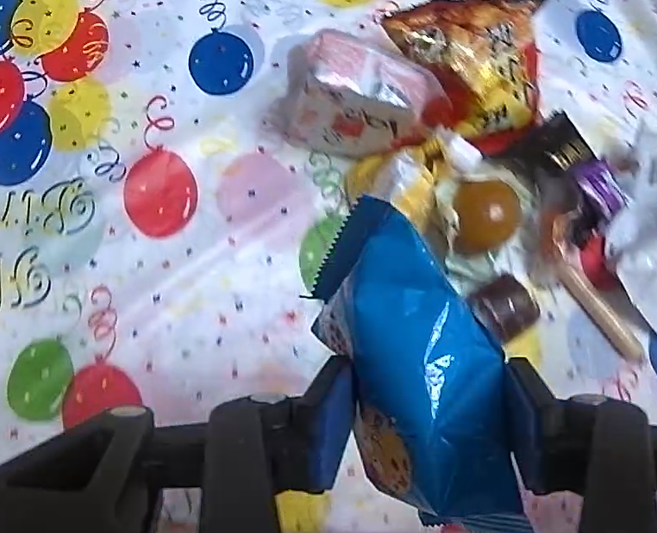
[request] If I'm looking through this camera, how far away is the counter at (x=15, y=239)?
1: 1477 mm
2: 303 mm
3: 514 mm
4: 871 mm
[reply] 2: 303 mm
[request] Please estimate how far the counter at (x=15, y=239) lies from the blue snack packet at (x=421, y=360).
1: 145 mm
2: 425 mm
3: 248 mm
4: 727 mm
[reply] 3: 248 mm
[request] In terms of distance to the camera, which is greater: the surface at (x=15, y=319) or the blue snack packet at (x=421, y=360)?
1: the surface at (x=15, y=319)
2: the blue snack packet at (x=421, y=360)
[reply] 1: the surface at (x=15, y=319)
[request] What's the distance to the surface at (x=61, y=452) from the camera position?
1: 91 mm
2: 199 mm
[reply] 1: 91 mm
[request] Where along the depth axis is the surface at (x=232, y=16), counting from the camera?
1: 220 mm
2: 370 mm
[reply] 2: 370 mm
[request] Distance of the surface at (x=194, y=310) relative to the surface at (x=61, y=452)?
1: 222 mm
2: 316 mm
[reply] 1: 222 mm
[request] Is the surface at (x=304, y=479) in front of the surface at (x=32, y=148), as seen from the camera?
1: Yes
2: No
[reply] 1: Yes
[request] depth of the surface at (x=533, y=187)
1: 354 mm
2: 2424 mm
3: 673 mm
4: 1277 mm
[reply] 1: 354 mm
